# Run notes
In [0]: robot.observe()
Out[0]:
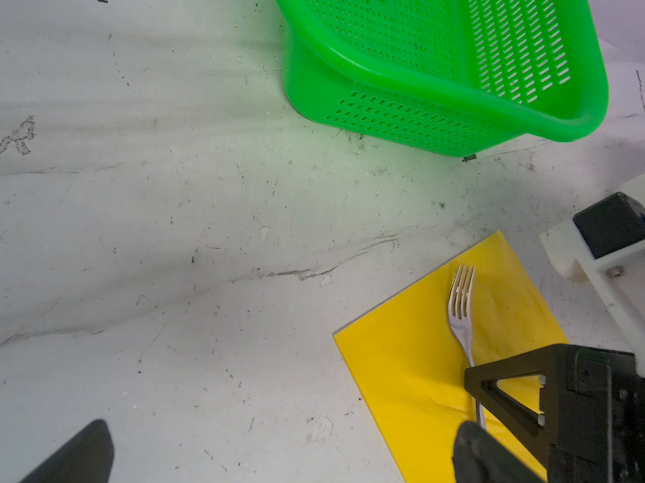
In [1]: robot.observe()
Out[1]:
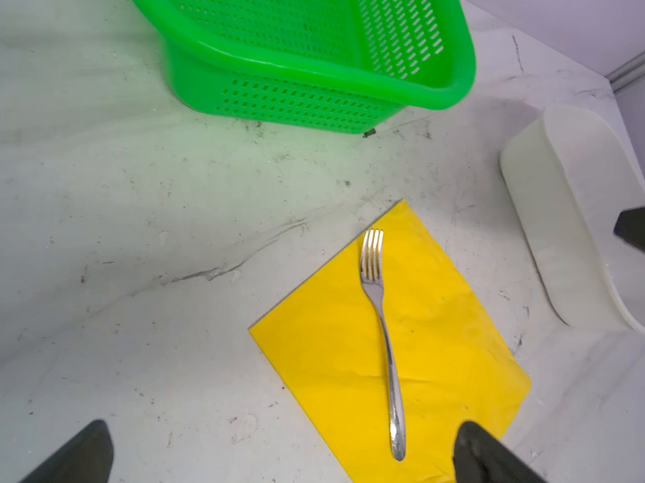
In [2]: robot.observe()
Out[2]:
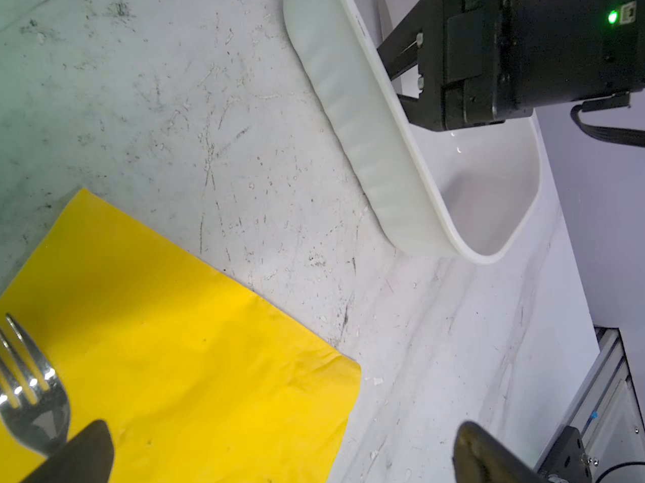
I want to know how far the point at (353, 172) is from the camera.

Approximately 271mm.

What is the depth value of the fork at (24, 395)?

Looks like 132mm.

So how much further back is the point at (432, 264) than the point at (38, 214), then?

The point at (432, 264) is 173mm farther back.

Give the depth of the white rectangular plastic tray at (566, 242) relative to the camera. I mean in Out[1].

The camera is 377mm from the white rectangular plastic tray at (566, 242).

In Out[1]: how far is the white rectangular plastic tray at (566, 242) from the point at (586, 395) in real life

Roughly 152mm in a straight line.

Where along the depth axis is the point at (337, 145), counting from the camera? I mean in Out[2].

264mm from the camera.

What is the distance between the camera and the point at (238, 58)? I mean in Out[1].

180mm from the camera.

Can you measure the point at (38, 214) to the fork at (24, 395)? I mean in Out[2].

Straight line: 74mm.

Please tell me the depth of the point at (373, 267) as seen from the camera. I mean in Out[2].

272mm or so.

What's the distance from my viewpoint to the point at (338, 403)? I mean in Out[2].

Estimated at 222mm.

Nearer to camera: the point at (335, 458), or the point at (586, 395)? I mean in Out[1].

The point at (335, 458).

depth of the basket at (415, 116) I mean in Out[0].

The camera is 263mm from the basket at (415, 116).

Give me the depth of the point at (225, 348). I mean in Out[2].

Somewhere near 188mm.

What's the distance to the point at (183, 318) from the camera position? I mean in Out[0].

Close to 207mm.

